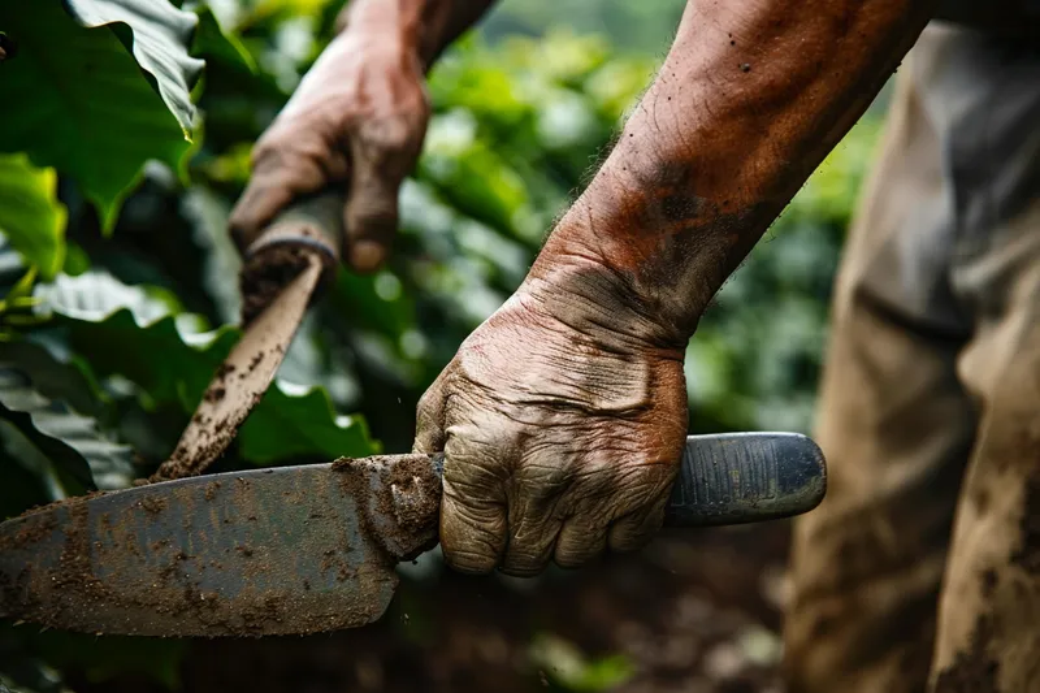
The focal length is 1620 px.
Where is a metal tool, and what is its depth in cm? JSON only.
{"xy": [264, 323], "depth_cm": 61.8}
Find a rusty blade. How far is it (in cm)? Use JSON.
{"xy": [241, 377], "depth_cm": 58.9}
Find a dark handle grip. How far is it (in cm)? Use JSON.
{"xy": [746, 479], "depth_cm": 52.7}
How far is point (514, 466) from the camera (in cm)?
50.4
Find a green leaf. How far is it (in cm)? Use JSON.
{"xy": [193, 366], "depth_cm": 62.4}
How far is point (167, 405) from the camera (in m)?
0.66
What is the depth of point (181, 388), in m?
0.63
